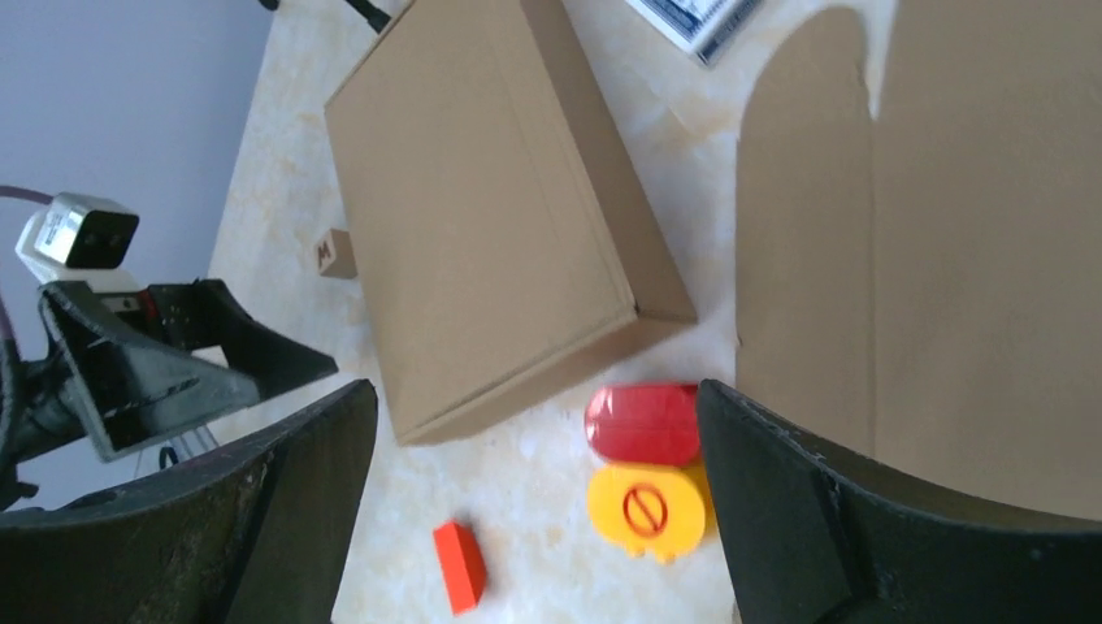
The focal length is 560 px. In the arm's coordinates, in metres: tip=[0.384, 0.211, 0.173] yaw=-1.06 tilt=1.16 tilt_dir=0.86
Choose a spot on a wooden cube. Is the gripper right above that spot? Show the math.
Wooden cube: pixel (334, 259)
Where the gripper would land: (739, 401)
Error right in the image ≈ -0.312 m
Error up in the image ≈ 0.115 m
Image right, in the arm's axes = (cos(yaw), sin(yaw)) = (cos(-1.06), sin(-1.06)) = (0.489, -0.872)
Image up, in the arm's axes = (-sin(yaw), cos(yaw)) = (0.872, 0.489)
Move = error right × image right + error up × image up = -0.312 × (0.489, -0.872) + 0.115 × (0.872, 0.489) = (-0.052, 0.328) m
Target = tip + move = (0.384, 0.211) + (-0.052, 0.328) = (0.332, 0.539) m
Distance to move = √((-0.052)² + 0.328²) = 0.332 m
Lined up (within 0.02 m)? 0.332 ≥ 0.02, so no
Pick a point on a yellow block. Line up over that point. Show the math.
Yellow block: pixel (649, 506)
Where the gripper would land: (739, 401)
Error right in the image ≈ -0.035 m
Error up in the image ≈ -0.048 m
Image right, in the arm's axes = (cos(yaw), sin(yaw)) = (cos(-1.06), sin(-1.06)) = (0.489, -0.872)
Image up, in the arm's axes = (-sin(yaw), cos(yaw)) = (0.872, 0.489)
Move = error right × image right + error up × image up = -0.035 × (0.489, -0.872) + (-0.048) × (0.872, 0.489) = (-0.059, 0.007) m
Target = tip + move = (0.384, 0.211) + (-0.059, 0.007) = (0.325, 0.218) m
Distance to move = √((-0.059)² + 0.007²) = 0.059 m
Lined up already (within 0.02 m)? 0.059 ≥ 0.02, so no
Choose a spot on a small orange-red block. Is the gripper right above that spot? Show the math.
Small orange-red block: pixel (456, 546)
Where the gripper would land: (739, 401)
Error right in the image ≈ -0.185 m
Error up in the image ≈ -0.091 m
Image right, in the arm's axes = (cos(yaw), sin(yaw)) = (cos(-1.06), sin(-1.06)) = (0.489, -0.872)
Image up, in the arm's axes = (-sin(yaw), cos(yaw)) = (0.872, 0.489)
Move = error right × image right + error up × image up = -0.185 × (0.489, -0.872) + (-0.091) × (0.872, 0.489) = (-0.170, 0.117) m
Target = tip + move = (0.384, 0.211) + (-0.170, 0.117) = (0.214, 0.328) m
Distance to move = √((-0.170)² + 0.117²) = 0.206 m
Lined up (within 0.02 m)? 0.206 ≥ 0.02, so no
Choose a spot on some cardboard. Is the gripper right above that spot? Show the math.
Cardboard: pixel (521, 280)
Where the gripper would land: (739, 401)
Error right in the image ≈ -0.084 m
Error up in the image ≈ 0.060 m
Image right, in the arm's axes = (cos(yaw), sin(yaw)) = (cos(-1.06), sin(-1.06)) = (0.489, -0.872)
Image up, in the arm's axes = (-sin(yaw), cos(yaw)) = (0.872, 0.489)
Move = error right × image right + error up × image up = -0.084 × (0.489, -0.872) + 0.060 × (0.872, 0.489) = (0.011, 0.103) m
Target = tip + move = (0.384, 0.211) + (0.011, 0.103) = (0.395, 0.314) m
Distance to move = √(0.011² + 0.103²) = 0.104 m
Lined up (within 0.02 m)? 0.104 ≥ 0.02, so no
